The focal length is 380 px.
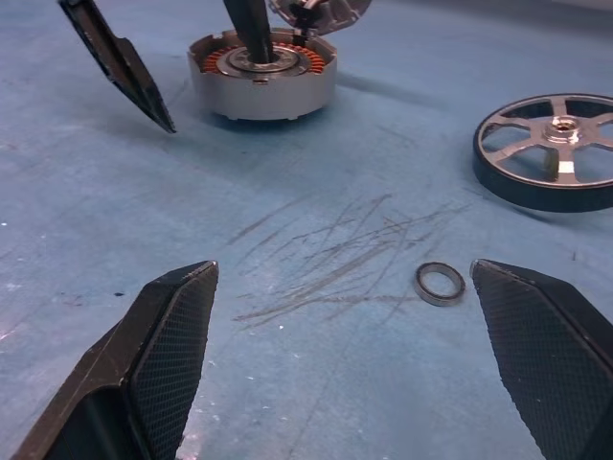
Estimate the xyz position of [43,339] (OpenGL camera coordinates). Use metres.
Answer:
(-0.095, -0.041, -0.138)

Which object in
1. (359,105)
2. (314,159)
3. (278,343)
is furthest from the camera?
(359,105)

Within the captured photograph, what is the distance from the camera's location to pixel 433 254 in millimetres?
170

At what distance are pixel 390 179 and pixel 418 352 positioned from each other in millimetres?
101

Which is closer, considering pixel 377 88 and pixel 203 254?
pixel 203 254

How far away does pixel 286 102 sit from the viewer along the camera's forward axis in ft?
0.752

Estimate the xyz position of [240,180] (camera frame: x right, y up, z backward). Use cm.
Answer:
(-3.3, 2.7, -20.4)

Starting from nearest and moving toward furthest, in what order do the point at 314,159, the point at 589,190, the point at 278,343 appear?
1. the point at 278,343
2. the point at 589,190
3. the point at 314,159

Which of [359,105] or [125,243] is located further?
[359,105]

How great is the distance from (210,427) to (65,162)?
0.567 feet

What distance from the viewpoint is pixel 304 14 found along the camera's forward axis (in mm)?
255

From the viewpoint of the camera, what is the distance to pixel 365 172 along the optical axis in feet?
0.693

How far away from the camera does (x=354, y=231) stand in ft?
0.587

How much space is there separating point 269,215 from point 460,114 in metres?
0.165

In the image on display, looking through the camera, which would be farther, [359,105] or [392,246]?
[359,105]

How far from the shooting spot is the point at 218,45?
261 millimetres

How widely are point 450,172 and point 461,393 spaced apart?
5.02 inches

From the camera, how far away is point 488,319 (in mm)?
98

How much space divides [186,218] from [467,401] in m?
0.140

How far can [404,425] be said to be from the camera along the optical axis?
0.120 meters

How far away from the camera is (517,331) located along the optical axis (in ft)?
0.276

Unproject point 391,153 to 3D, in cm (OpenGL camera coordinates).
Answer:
(5.3, 4.5, -22.5)

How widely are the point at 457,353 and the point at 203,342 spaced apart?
94mm
